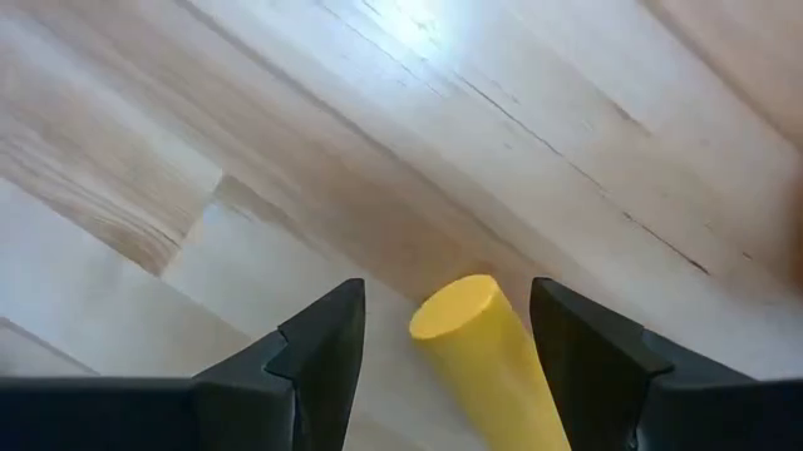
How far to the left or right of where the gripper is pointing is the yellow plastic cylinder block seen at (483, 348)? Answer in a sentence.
Taken left-right from the claw, the yellow plastic cylinder block seen at (483, 348) is located 1 cm to the right.
